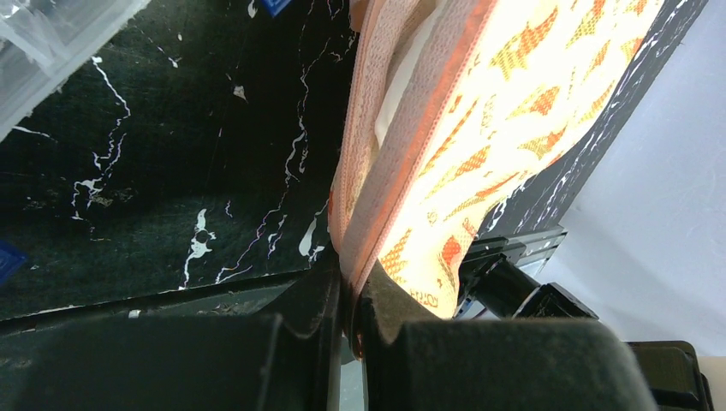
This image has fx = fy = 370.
What distance separates pixel (155, 67) from the camera (m)?
0.118
How far is pixel (377, 306) from where the picture was taken (m)?
0.086
Please determine how far apart pixel (84, 104) and pixel (293, 138) are. Measure in m.
0.079
For this image, determine the depth of pixel (673, 128). Measure in m.
0.543
Am I right that pixel (84, 104) is closer to the camera than pixel (406, 251), or not?
yes
